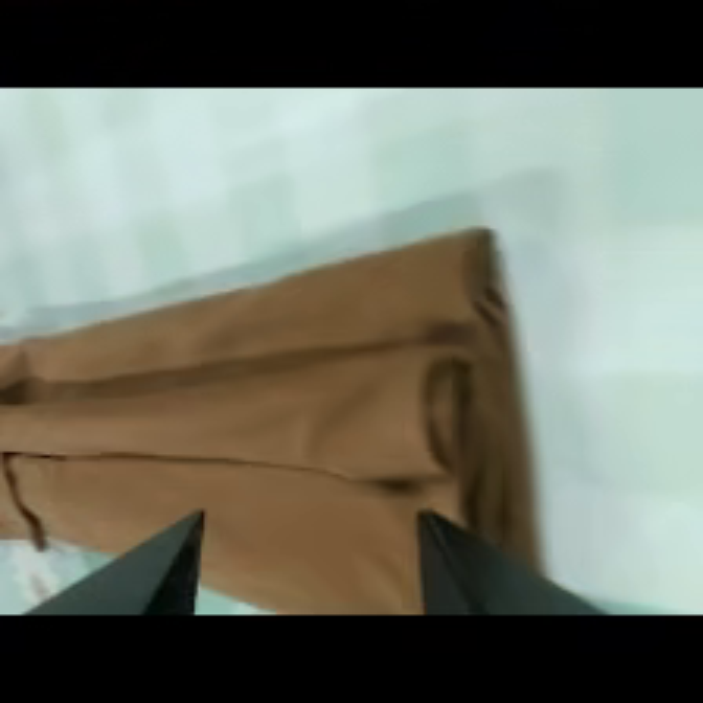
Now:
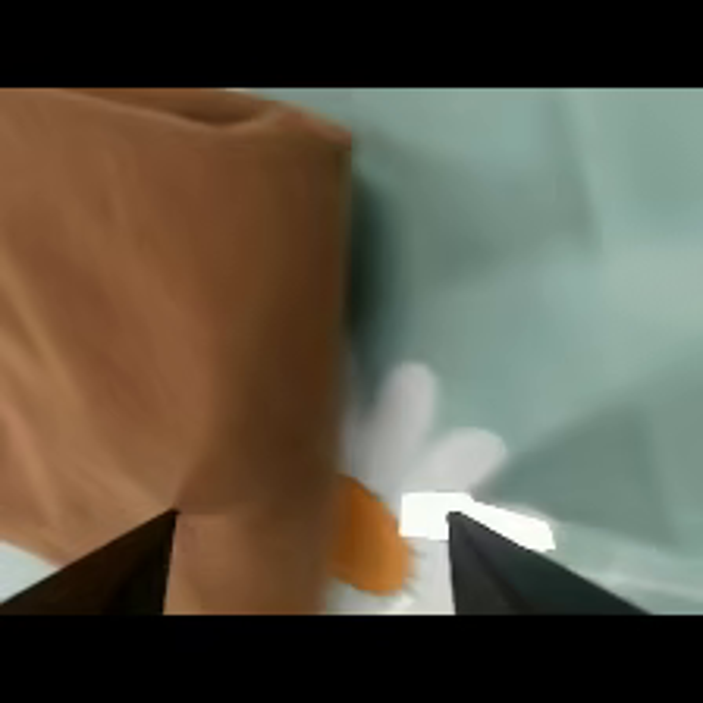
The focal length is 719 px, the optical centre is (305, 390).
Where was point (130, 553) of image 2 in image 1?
on the gripper
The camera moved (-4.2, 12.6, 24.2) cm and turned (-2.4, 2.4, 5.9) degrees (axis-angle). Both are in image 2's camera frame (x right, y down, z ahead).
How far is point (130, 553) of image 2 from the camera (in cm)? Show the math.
Same point in image 1: it moves with the camera, so can't triangulate
Estimated depth ≈ 16.1 cm
